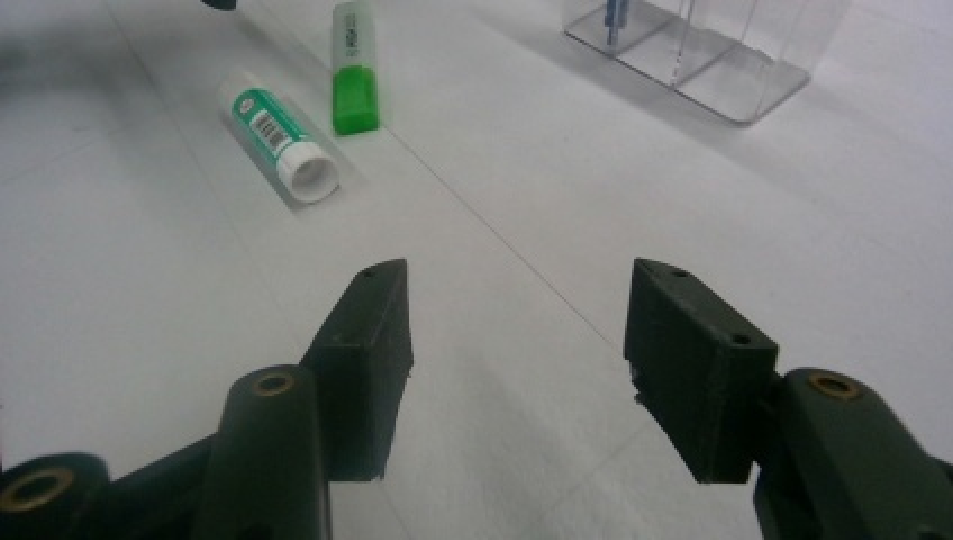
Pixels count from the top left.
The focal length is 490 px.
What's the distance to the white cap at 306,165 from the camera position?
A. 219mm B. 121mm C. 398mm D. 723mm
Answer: A.
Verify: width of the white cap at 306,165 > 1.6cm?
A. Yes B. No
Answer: A.
